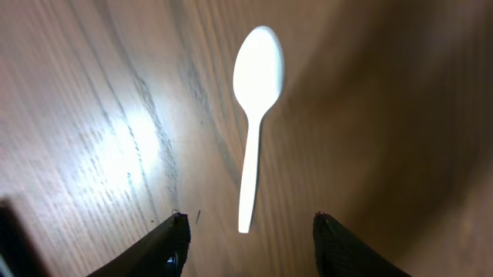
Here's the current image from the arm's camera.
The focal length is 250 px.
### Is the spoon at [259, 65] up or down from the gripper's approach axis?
up

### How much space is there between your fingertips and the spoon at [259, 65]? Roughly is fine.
12cm

